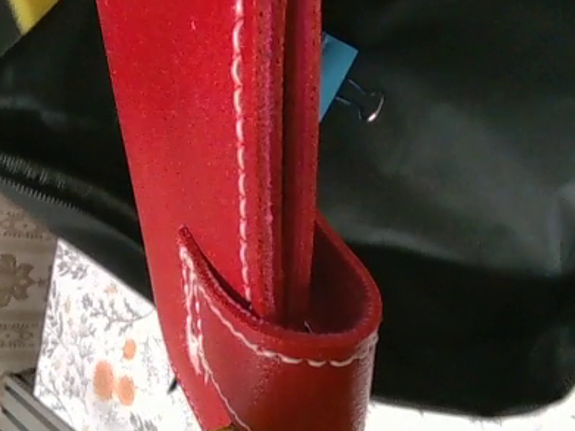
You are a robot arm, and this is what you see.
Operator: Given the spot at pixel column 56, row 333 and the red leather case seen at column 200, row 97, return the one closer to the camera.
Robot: red leather case seen at column 200, row 97
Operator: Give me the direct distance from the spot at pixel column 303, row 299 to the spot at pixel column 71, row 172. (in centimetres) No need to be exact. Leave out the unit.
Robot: 14
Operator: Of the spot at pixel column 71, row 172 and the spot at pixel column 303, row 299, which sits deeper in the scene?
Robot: spot at pixel column 71, row 172
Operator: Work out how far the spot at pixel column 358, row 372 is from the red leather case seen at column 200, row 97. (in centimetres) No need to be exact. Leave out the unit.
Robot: 4
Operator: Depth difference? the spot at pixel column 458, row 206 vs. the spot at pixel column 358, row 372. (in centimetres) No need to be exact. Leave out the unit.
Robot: 25
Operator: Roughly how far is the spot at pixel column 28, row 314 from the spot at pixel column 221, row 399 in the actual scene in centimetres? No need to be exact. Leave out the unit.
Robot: 71
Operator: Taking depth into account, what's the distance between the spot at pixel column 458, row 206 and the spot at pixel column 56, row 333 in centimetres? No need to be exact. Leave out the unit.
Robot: 49
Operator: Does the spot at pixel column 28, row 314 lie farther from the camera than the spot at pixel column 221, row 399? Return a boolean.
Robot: true
